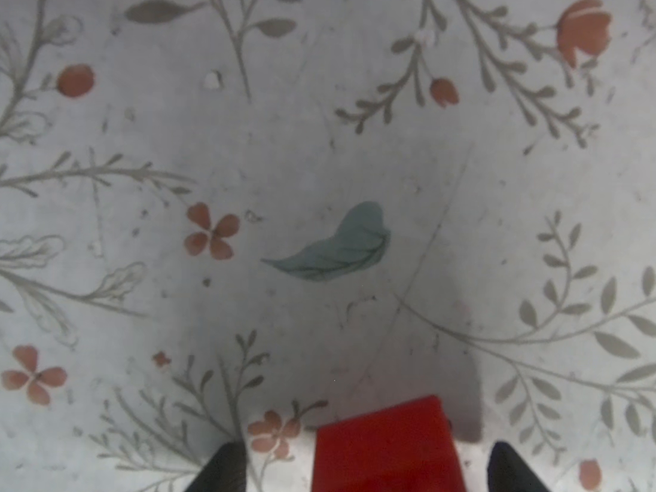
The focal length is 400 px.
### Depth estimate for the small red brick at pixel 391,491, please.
8.3 centimeters.

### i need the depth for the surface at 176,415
10.4 centimeters.

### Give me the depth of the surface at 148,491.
10.9 centimeters.

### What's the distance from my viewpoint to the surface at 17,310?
9.9 centimeters.

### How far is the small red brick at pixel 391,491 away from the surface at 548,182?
7.0 centimeters.

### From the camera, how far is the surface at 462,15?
7.9 centimeters.

